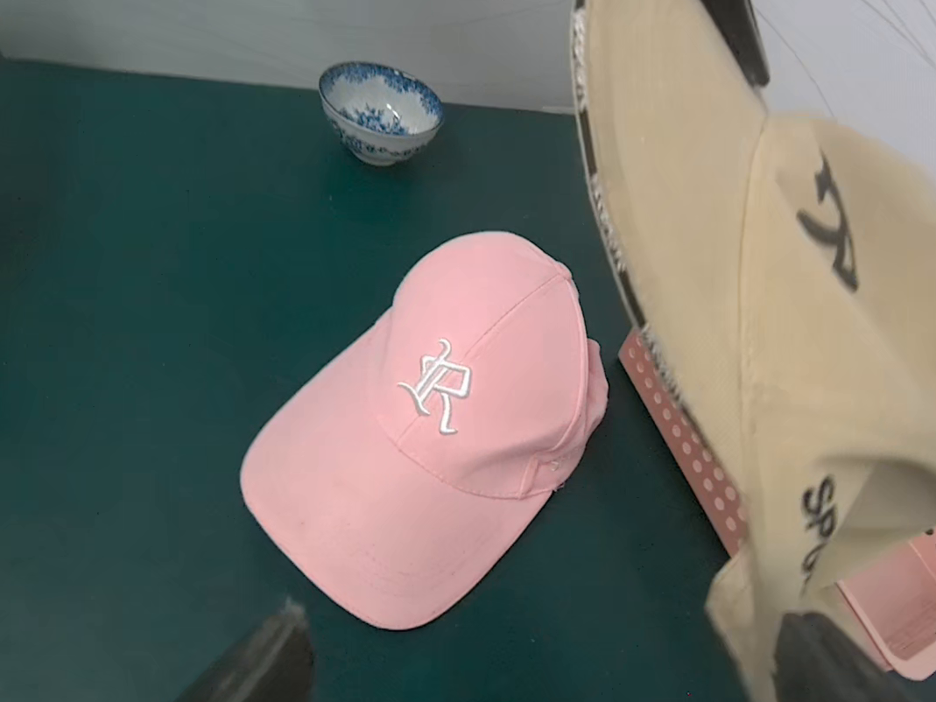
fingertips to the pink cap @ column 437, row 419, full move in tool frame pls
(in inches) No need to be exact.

left: 2 inches, down: 5 inches, forward: 9 inches

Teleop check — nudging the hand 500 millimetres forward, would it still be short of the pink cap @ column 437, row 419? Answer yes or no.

no

